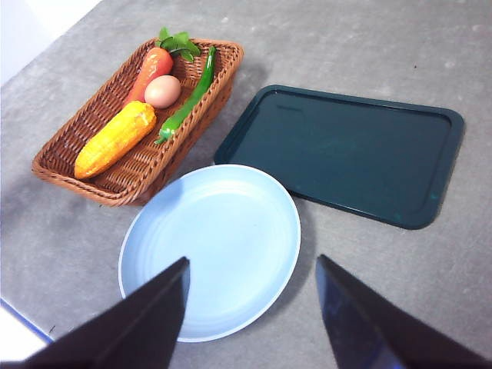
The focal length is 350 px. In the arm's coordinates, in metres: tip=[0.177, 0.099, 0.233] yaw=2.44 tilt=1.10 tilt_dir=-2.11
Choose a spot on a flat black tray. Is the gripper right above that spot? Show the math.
Flat black tray: at (346, 152)
Where the gripper would land: below the picture
Gap right in the picture ≈ 0.054 m
Gap up in the picture ≈ 0.233 m
Picture right, in the arm's axes = (cos(yaw), sin(yaw)) = (cos(2.44), sin(2.44)) = (-0.764, 0.645)
Picture up, in the arm's axes = (-sin(yaw), cos(yaw)) = (-0.645, -0.764)
Move = gap right × picture right + gap up × picture up = 0.054 × (-0.764, 0.645) + 0.233 × (-0.645, -0.764) = (-0.192, -0.143) m
Goal = tip + move = (0.177, 0.099) + (-0.192, -0.143) = (-0.015, -0.044) m
Length of the move = √((-0.192)² + (-0.143)²) = 0.239 m
Lined up (within 0.02 m)? 0.239 ≥ 0.02, so no
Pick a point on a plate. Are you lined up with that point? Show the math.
Plate: at (211, 246)
Where the gripper would land: below the picture
Gap right in the picture ≈ -0.110 m
Gap up in the picture ≈ 0.139 m
Picture right, in the arm's axes = (cos(yaw), sin(yaw)) = (cos(2.44), sin(2.44)) = (-0.764, 0.645)
Picture up, in the arm's axes = (-sin(yaw), cos(yaw)) = (-0.645, -0.764)
Move = gap right × picture right + gap up × picture up = -0.110 × (-0.764, 0.645) + 0.139 × (-0.645, -0.764) = (-0.006, -0.177) m
Goal = tip + move = (0.177, 0.099) + (-0.006, -0.177) = (0.171, -0.078) m
Length of the move = √((-0.006)² + (-0.177)²) = 0.177 m
Lined up (within 0.02 m)? 0.177 ≥ 0.02, so no
